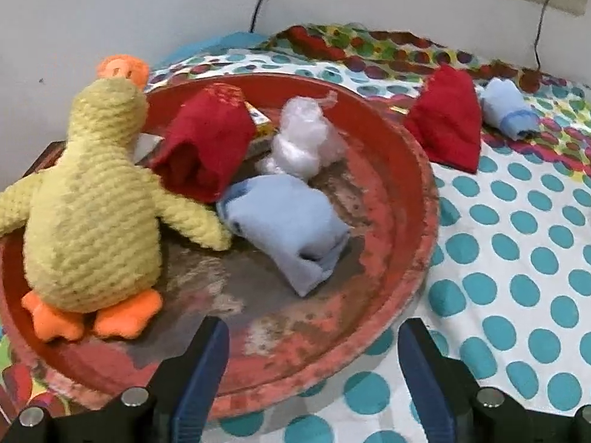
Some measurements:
Q1. Treated as a south-up map, would the red sock at pixel (444, 118) lie to the south of the yellow plush duck?
Options: no | yes
A1. yes

Q2. If the red sock at pixel (444, 118) were pushed toward the left edge of the photo, would it get horizontally farther from the yellow plush duck?
Options: no | yes
A2. no

Q3. Which sideways nudge to the yellow plush duck is the risky one with the red sock at pixel (444, 118) nearby, left or right from the camera's view?
Options: left | right
A3. right

Q4. With two side-by-side cameras at this spot, which would have the bigger pixel offset between views: the yellow plush duck or the red sock at pixel (444, 118)?
Options: the red sock | the yellow plush duck
A4. the yellow plush duck

